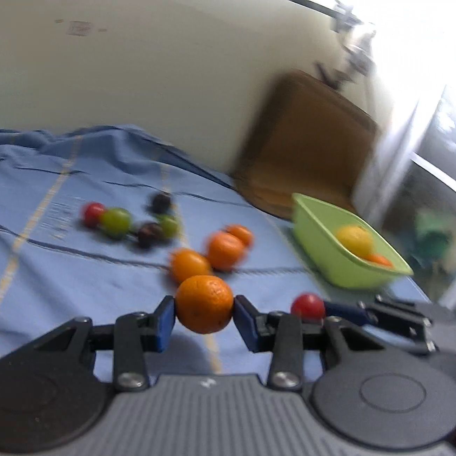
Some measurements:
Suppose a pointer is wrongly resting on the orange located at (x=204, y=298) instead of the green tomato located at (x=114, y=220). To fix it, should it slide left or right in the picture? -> left
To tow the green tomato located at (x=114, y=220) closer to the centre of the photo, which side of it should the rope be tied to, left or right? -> right
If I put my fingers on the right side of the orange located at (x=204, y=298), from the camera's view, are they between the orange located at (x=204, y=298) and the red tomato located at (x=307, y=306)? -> yes
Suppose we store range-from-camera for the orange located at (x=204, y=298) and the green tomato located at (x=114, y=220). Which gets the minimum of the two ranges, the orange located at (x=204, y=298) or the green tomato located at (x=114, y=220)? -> the orange
